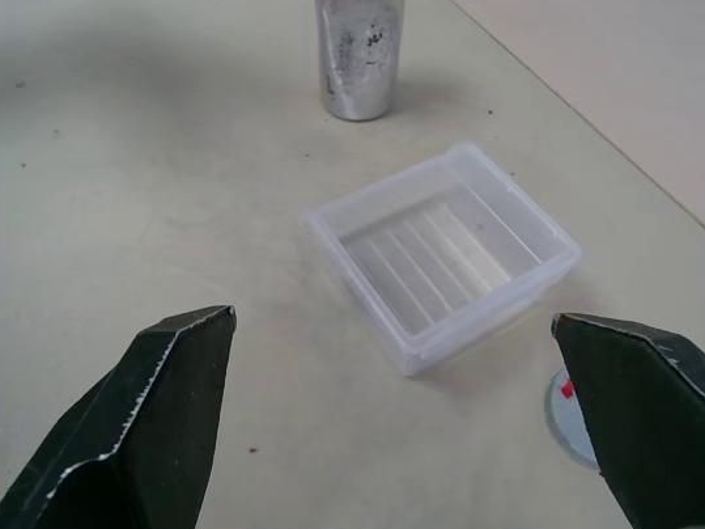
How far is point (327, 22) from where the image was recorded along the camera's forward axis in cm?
30.5

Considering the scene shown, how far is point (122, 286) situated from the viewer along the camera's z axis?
0.27 metres

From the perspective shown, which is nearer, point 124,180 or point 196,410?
point 196,410

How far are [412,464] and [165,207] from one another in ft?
0.66

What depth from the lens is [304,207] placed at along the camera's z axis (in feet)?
1.01

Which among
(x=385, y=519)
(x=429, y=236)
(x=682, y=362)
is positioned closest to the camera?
(x=682, y=362)

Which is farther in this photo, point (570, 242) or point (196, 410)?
point (570, 242)

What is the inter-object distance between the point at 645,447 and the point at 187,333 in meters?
0.07

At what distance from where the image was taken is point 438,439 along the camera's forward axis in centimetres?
22.7

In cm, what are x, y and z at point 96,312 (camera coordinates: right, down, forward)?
(-13.2, 2.5, 26.4)

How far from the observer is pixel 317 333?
0.26 metres

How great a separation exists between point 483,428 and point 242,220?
0.567 ft

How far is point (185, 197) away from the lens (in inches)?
12.19

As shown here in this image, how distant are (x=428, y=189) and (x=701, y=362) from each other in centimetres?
23.5

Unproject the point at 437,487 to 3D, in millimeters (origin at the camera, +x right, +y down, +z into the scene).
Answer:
(36, 94, 215)

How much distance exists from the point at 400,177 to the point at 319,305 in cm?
9.0

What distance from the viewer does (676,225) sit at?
0.980 feet

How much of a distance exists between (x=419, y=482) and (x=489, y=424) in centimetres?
4.2

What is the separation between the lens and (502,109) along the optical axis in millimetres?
357

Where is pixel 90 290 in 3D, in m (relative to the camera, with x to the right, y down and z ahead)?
(-0.138, 0.014, 0.271)

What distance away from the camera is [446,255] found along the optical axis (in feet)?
0.91

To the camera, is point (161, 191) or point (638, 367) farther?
point (161, 191)

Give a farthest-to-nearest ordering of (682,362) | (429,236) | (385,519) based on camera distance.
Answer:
(429,236)
(385,519)
(682,362)
